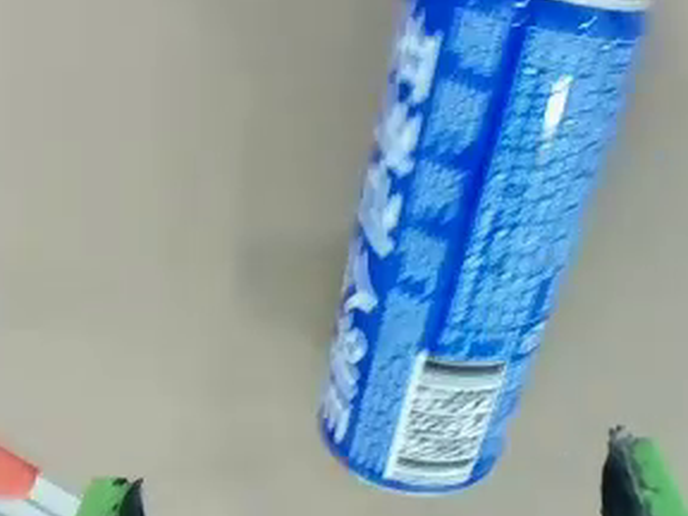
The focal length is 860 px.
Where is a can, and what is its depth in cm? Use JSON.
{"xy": [483, 216], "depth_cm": 17.9}
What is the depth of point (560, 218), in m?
0.187
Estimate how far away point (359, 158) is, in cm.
23.1
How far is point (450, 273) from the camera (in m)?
0.186
